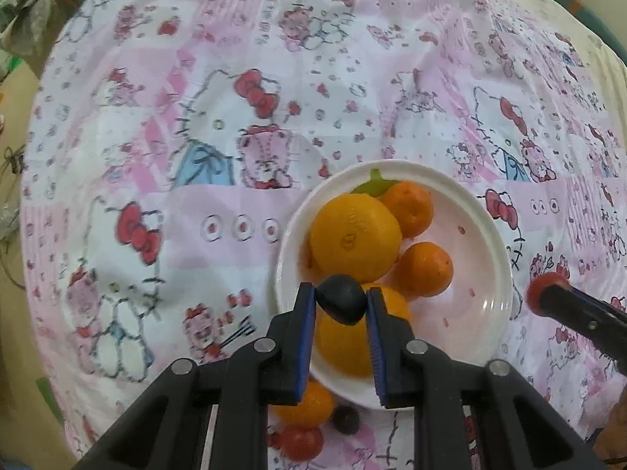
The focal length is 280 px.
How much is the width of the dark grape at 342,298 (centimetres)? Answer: Just about 2.2 centimetres.
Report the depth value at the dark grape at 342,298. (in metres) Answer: Maybe 0.108 metres.
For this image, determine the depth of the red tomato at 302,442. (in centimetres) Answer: About 14.4 centimetres.
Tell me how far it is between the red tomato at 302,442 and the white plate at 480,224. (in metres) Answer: They're about 0.231 metres apart.
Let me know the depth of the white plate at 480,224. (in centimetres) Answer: 22.9 centimetres, roughly.
